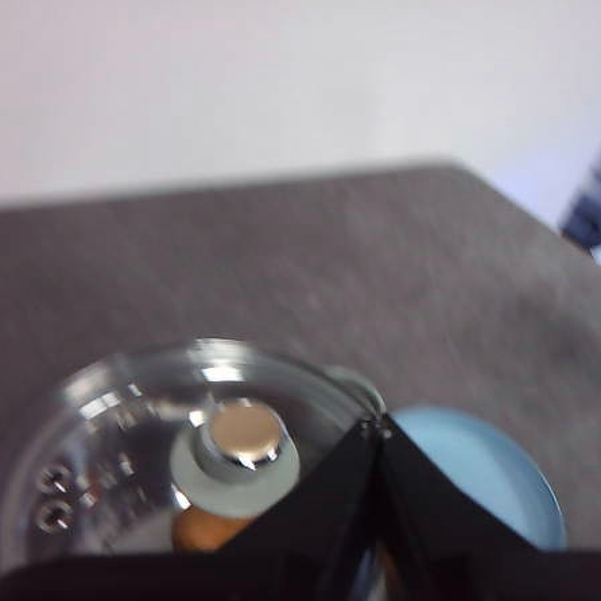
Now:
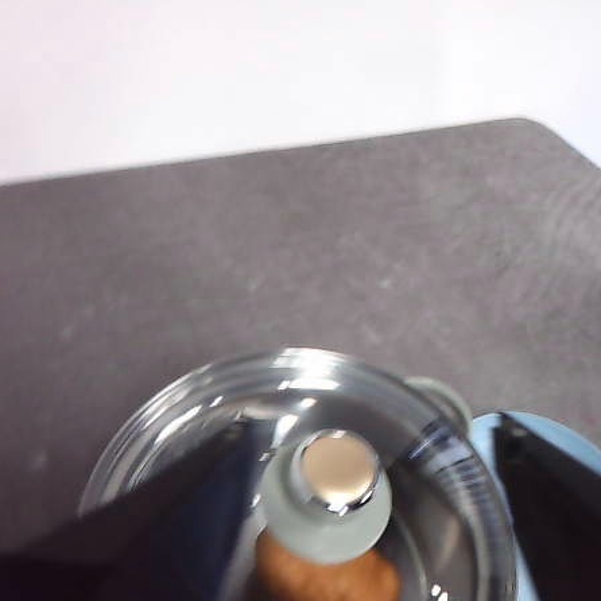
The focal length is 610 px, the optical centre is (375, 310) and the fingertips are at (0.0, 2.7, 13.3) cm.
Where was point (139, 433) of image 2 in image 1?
[52, 418]
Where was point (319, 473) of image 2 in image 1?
[228, 436]
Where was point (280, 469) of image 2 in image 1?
[192, 438]
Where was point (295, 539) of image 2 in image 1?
[209, 499]
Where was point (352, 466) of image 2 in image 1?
[259, 429]
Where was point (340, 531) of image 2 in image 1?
[251, 489]
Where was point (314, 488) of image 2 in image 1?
[223, 448]
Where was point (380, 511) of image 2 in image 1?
[288, 472]
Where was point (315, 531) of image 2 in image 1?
[228, 491]
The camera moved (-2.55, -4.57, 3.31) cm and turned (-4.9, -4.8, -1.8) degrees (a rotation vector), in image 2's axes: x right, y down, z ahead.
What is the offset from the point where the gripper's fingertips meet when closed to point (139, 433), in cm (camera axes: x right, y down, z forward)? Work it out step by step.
Match in image 1: (52, 418)
Lens distortion: small
Without the rotation = (52, 418) rotated by (4.9, 4.8, 1.8) degrees = (116, 353)
Parallax in y = 353 - 433 = -80 px
Pixels from centre = 353 - 310 = 43 px
Depth = (focal length * move down - pixels from centre * move ahead) / parallax = (610 * (-4.57) - 43 * 3.31) / (-80) = (-2787.7 - 142.33) / (-80) = -2930.03 / (-80) = 36.6 cm
Right of the camera ~ -14.0 cm
Down from the camera ~ 7.3 cm
From the fingertips = (right, down, depth) - fingertips = (-14.0, 7.3, 36.6) - (0.0, 2.7, 13.3) = (-14.0, 4.6, 23.3) cm
Between the fingers? no
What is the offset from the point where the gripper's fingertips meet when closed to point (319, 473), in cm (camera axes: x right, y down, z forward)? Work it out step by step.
Match in image 1: (228, 436)
Lens distortion: small
Without the rotation = (228, 436) rotated by (4.9, 4.8, 1.8) degrees = (280, 377)
Parallax in y = 377 - 473 = -96 px
Pixels from centre = 377 - 310 = 67 px
Depth = (focal length * move down - pixels from centre * move ahead) / parallax = (610 * (-4.57) - 67 * 3.31) / (-96) = (-2787.7 - 221.77) / (-96) = -3009.47 / (-96) = 31.3 cm
Right of the camera = (x - centre x) * depth / focal length = (319 - 375) * 31.3 / 610 = -2.9 cm
Down from the camera = (y - centre y) * depth / focal length = (473 - 310) * 31.3 / 610 = 8.4 cm
From the fingertips = (right, down, depth) - fingertips = (-2.9, 8.4, 31.3) - (0.0, 2.7, 13.3) = (-2.9, 5.7, 18.0) cm
Between the fingers? no
